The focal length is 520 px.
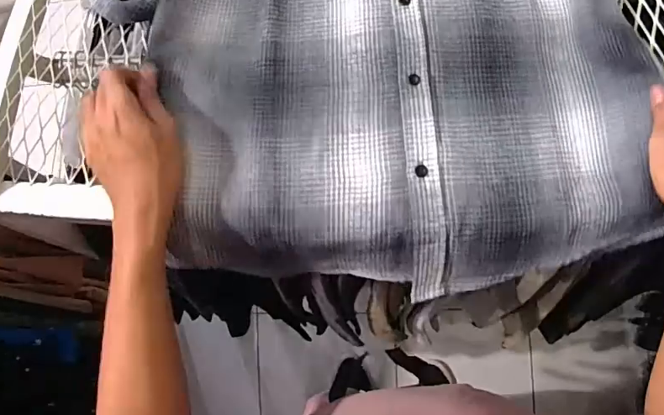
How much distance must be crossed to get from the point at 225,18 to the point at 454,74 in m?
0.237

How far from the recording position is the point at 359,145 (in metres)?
0.449

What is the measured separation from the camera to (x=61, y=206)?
0.468 m

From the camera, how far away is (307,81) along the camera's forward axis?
0.475 metres

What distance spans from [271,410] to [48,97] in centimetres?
102.5

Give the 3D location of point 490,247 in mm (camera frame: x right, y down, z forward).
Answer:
(137, 37, 438)

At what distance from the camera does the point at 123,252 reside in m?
0.399

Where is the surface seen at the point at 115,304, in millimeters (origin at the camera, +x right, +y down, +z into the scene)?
(-178, 82, 394)

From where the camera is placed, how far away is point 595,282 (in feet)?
2.206

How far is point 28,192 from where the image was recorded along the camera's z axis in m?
0.471

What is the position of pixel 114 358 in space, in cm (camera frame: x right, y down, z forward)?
(-17.9, 12.6, 38.5)

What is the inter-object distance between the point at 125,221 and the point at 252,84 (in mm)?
177

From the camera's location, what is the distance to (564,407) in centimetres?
129.6

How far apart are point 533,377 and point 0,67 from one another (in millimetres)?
1473

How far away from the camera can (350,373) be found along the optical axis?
1428mm

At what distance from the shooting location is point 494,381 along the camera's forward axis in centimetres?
141.4

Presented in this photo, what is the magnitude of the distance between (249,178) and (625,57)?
0.367 m
